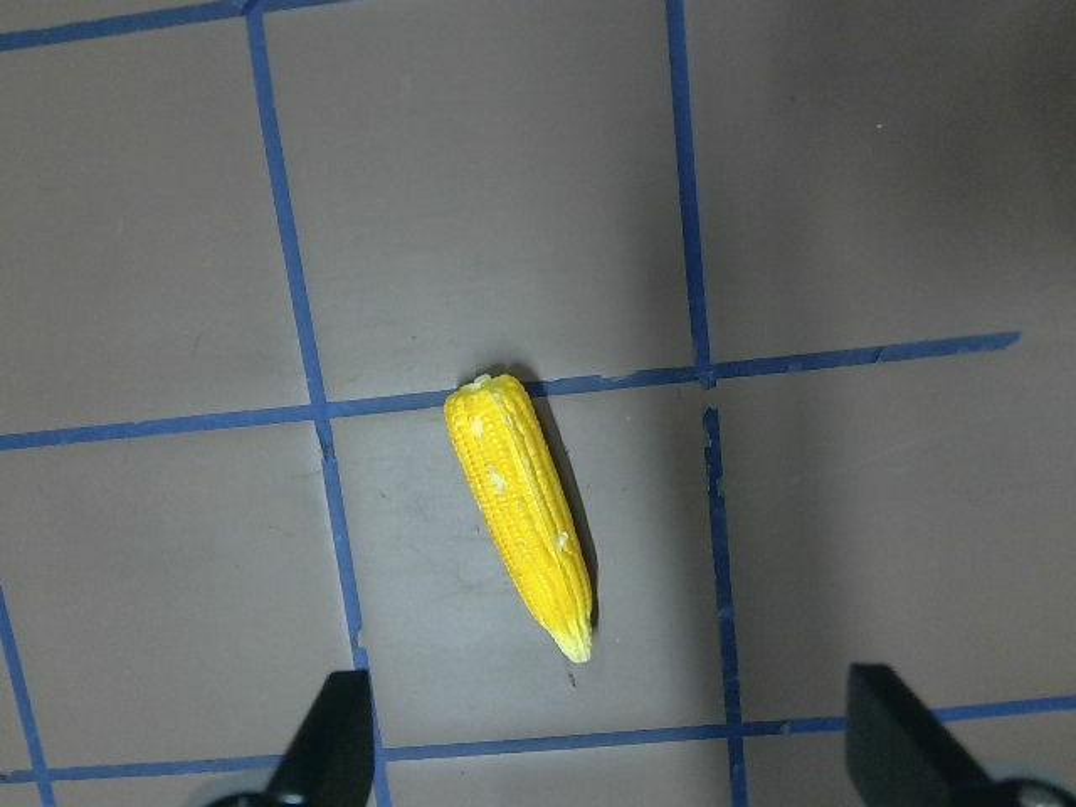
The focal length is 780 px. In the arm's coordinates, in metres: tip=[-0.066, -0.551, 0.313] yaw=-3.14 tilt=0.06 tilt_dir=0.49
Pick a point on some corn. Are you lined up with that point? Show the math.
Corn: at (495, 429)
Where the gripper would land: (592, 428)
Gap right in the picture ≈ -0.053 m
Gap up in the picture ≈ 0.009 m
Picture right, in the arm's axes = (cos(yaw), sin(yaw)) = (cos(-3.14), sin(-3.14)) = (-1.000, -0.002)
Picture up, in the arm's axes = (-sin(yaw), cos(yaw)) = (0.002, -1.000)
Move = gap right × picture right + gap up × picture up = -0.053 × (-1.000, -0.002) + 0.009 × (0.002, -1.000) = (0.053, -0.009) m
Goal = tip + move = (-0.066, -0.551) + (0.053, -0.009) = (-0.013, -0.560) m
Length of the move = √(0.053² + (-0.009)²) = 0.054 m
Lined up (within 0.02 m)? 0.054 ≥ 0.02, so no
